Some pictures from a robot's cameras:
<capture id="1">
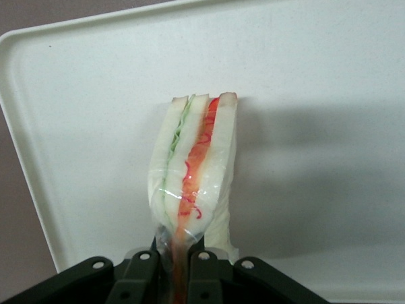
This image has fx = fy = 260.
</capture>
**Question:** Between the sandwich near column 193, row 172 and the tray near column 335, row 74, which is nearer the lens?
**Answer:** the sandwich

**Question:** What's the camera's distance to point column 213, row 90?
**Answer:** approximately 20.8 cm

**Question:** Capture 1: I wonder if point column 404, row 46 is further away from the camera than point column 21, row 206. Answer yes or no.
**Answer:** no

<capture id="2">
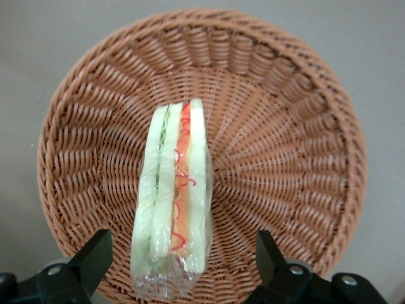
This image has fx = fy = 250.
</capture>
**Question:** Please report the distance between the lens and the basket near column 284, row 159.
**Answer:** approximately 25.0 cm

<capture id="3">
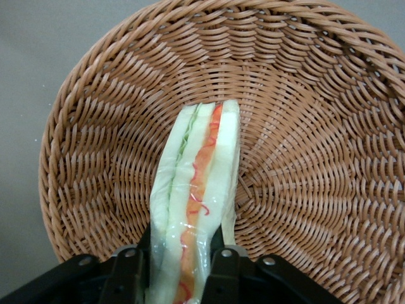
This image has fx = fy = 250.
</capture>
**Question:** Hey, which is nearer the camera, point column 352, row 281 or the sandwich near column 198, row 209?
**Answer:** the sandwich near column 198, row 209

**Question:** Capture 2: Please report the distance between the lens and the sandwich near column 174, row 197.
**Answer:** approximately 17.3 cm

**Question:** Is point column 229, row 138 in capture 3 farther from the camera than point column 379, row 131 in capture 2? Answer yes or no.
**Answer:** no

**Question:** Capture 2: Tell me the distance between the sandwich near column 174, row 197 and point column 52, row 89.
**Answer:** approximately 19.6 cm

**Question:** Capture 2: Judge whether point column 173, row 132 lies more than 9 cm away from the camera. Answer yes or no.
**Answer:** yes

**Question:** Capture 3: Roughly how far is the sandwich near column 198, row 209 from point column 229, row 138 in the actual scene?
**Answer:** approximately 5.3 cm

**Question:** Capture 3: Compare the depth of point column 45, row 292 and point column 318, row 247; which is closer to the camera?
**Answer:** point column 45, row 292

